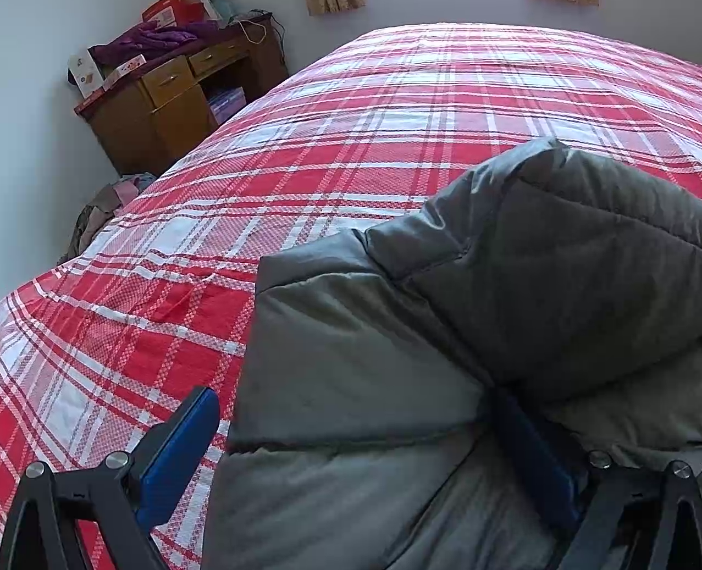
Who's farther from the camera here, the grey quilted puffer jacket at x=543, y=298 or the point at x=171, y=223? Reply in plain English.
The point at x=171, y=223, I'd say.

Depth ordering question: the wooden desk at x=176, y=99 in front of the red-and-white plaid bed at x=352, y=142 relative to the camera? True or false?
false

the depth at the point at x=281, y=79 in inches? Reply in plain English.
Around 71.7 in.

